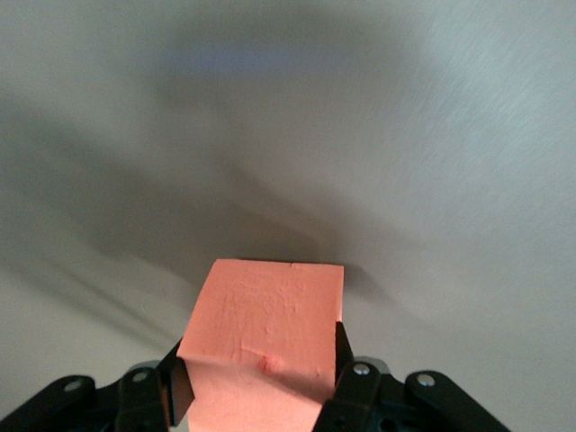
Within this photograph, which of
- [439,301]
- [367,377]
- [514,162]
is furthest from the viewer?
[439,301]

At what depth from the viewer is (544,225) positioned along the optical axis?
6.14 inches

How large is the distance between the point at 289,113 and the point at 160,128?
6.3cm

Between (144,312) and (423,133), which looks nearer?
(423,133)

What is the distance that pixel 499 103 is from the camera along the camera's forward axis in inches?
5.46

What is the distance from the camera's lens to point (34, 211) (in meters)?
0.201

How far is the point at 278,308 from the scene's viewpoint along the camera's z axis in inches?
5.91

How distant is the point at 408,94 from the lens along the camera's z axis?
143mm

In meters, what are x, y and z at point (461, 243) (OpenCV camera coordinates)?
(0.082, 0.012, 0.166)

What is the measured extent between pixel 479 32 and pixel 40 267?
26.7cm

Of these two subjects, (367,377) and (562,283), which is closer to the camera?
(367,377)

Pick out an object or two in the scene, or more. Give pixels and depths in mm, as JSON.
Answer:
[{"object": "orange block", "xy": [265, 328], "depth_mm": 140}]

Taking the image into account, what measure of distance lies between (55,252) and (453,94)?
9.18 inches

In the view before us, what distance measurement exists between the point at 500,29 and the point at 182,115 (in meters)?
0.135

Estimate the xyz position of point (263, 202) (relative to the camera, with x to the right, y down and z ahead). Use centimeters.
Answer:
(-1.4, -0.8, 17.5)

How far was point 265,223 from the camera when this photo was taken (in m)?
0.179

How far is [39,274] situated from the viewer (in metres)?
0.222

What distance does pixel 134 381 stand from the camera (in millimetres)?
114
